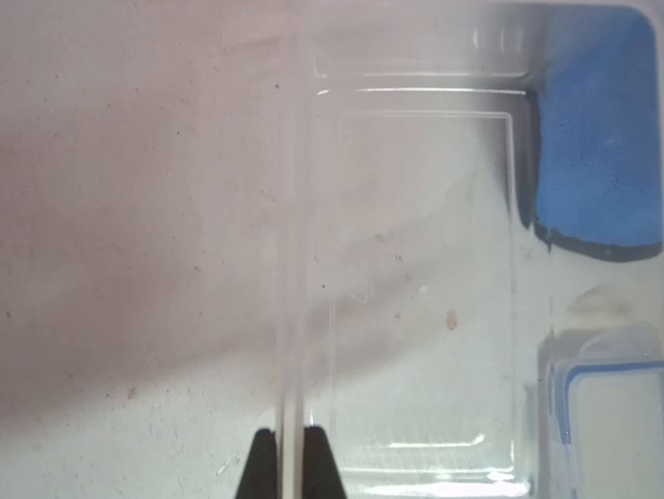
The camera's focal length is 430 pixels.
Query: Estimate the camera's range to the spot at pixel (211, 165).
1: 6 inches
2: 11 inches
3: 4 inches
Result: 1
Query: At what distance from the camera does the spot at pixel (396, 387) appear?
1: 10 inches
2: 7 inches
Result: 2
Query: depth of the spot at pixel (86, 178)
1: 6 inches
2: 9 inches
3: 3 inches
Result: 1
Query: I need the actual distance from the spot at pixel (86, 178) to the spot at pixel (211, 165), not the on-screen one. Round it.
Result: 2 inches.
